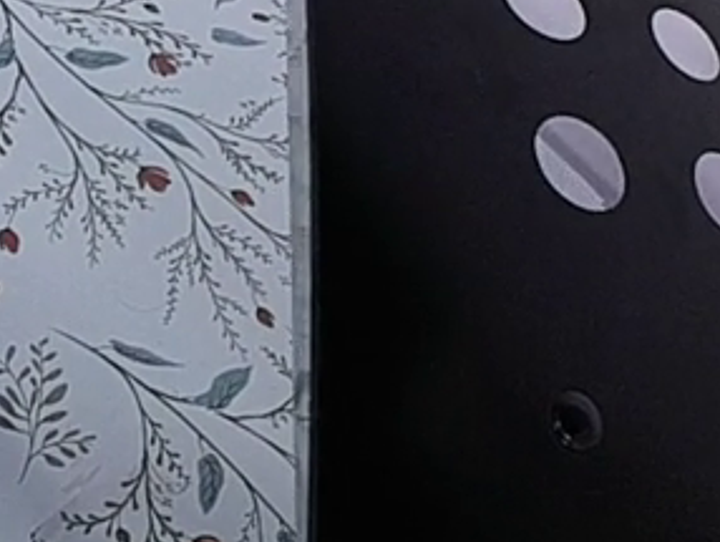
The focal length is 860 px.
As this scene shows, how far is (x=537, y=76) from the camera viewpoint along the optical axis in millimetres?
164

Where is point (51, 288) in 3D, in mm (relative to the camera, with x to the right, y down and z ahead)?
(-120, 7, 319)

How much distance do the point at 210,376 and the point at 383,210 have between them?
20.9 cm

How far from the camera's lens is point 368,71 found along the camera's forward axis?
0.487 feet

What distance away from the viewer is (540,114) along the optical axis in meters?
0.16

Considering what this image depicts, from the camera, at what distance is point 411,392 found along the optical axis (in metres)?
0.12

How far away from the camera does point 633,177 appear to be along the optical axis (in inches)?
6.34

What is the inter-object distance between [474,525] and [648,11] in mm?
131

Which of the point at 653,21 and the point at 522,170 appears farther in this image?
the point at 653,21

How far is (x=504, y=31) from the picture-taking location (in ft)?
0.55

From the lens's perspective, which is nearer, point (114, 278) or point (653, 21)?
point (653, 21)

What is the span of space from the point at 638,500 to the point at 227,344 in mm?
234

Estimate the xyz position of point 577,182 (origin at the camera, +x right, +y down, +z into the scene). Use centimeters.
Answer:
(4.0, -1.6, 15.6)

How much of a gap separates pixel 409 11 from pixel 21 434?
209 millimetres

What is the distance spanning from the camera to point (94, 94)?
38.1 cm

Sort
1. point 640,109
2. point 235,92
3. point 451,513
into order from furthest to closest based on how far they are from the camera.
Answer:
point 235,92, point 640,109, point 451,513

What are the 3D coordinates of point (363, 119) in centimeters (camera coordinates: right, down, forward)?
(0.1, -2.5, 14.3)

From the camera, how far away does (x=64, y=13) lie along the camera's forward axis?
15.79 inches

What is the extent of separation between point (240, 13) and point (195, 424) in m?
0.24

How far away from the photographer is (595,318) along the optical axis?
143mm

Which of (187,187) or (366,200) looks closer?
(366,200)

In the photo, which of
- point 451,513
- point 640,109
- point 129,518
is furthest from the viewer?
point 129,518
